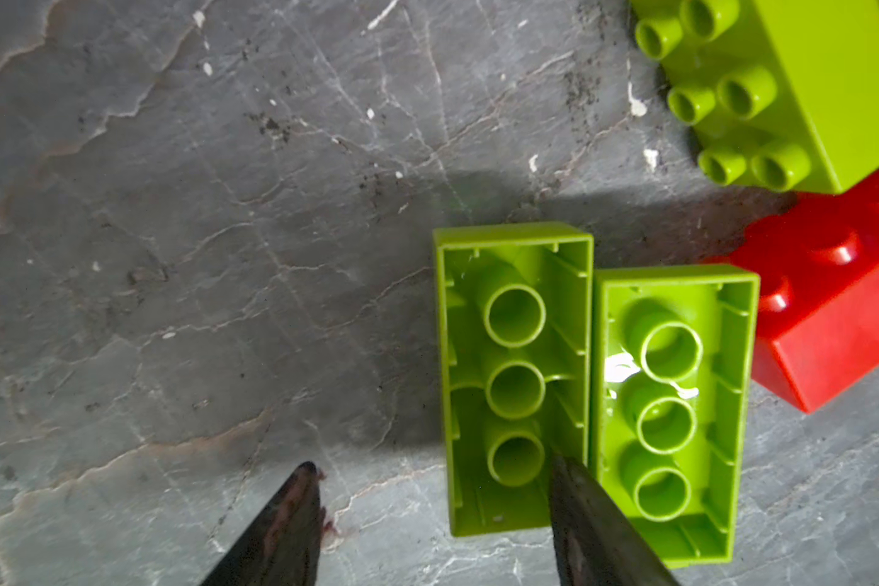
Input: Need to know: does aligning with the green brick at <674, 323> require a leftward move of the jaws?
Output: no
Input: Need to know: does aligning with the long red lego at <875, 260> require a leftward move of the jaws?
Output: no
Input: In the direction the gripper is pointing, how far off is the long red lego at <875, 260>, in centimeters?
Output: 1.3 centimeters
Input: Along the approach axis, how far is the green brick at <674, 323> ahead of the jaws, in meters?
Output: 0.011 meters
